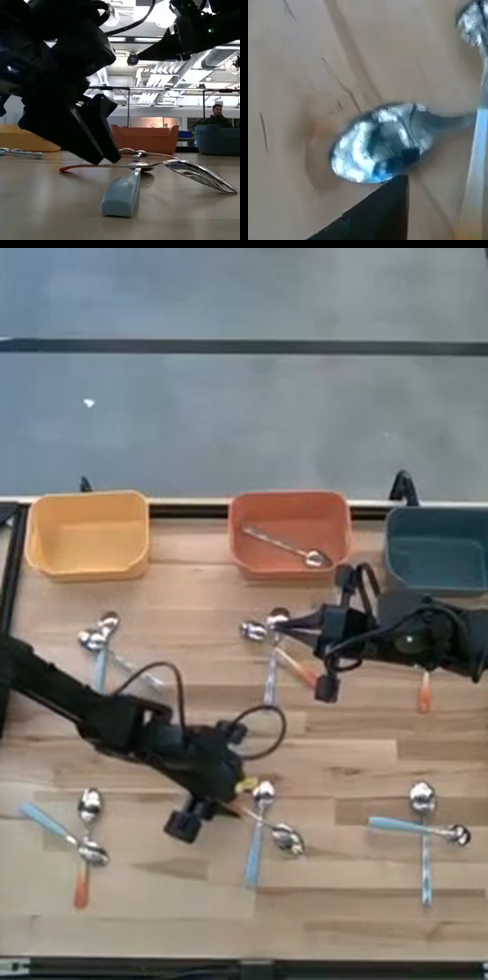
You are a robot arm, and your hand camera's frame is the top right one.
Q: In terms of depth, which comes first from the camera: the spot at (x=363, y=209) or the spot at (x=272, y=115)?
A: spot at (x=363, y=209)
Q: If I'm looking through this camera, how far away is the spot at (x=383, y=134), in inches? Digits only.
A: 4.7
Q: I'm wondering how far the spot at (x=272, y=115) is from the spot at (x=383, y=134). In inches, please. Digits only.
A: 1.9
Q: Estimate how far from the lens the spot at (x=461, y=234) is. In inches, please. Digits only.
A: 4.2
